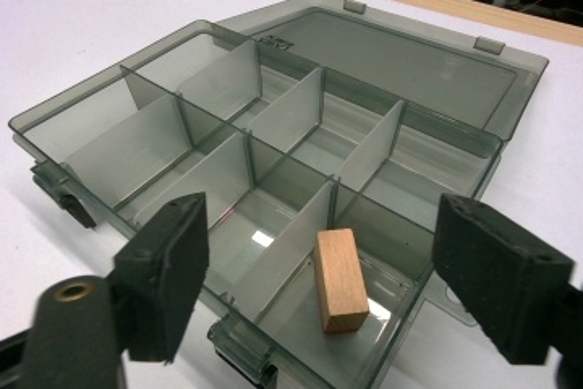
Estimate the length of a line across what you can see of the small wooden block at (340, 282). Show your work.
Real size ~ 4.0 cm
Endpoints: (333, 231), (348, 332)
Apparent size = sqrt((348 - 333)**2 + (332 - 231)**2) = 102 px
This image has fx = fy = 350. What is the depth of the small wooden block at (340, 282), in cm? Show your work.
Distance = focal length * real size / apparent size = 350 * 4.0 / 102 = 13.7 cm
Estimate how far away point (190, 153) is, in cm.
20.8
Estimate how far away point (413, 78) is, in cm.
24.9
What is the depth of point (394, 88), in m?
0.243
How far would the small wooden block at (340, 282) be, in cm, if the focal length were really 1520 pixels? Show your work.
Distance = focal length * real size / apparent size = 1520 * 4.0 / 102 = 59.6 cm
